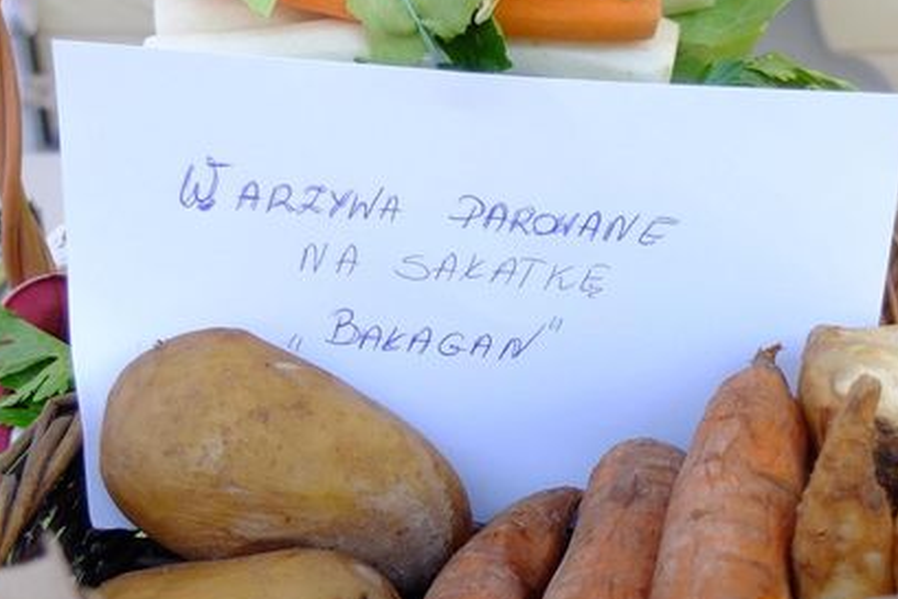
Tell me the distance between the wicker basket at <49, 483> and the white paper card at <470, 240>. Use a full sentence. Going straight from the wicker basket at <49, 483> to the white paper card at <470, 240> covers 12.5 cm.
